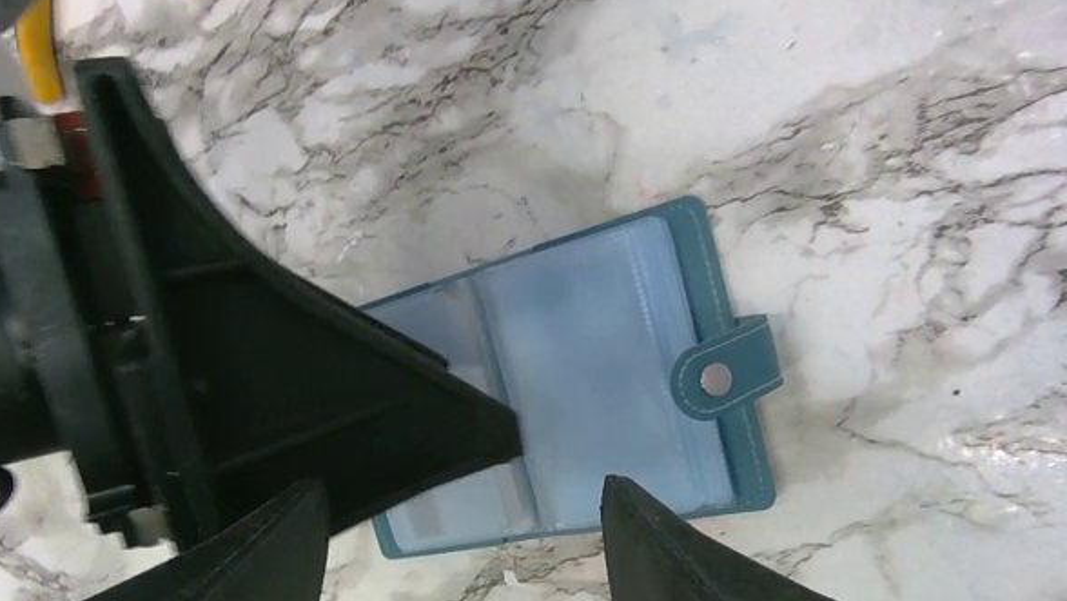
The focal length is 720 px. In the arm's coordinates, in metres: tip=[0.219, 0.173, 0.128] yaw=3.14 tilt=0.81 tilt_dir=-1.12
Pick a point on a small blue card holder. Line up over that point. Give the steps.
Small blue card holder: at (605, 333)
Spot straight below the gripper: (611, 409)
Gap right in the picture ≈ 0.000 m
Gap up in the picture ≈ 0.026 m
Picture right, in the arm's axes = (cos(yaw), sin(yaw)) = (cos(3.14), sin(3.14)) = (-1.000, 0.002)
Picture up, in the arm's axes = (-sin(yaw), cos(yaw)) = (-0.002, -1.000)
Move = gap right × picture right + gap up × picture up = 0.000 × (-1.000, 0.002) + 0.026 × (-0.002, -1.000) = (0.000, -0.026) m
Goal = tip + move = (0.219, 0.173) + (0.000, -0.026) = (0.219, 0.147) m
Length of the move = √(0.000² + (-0.026)²) = 0.026 m
Already lined up (within 0.02 m)? 0.026 ≥ 0.02, so no
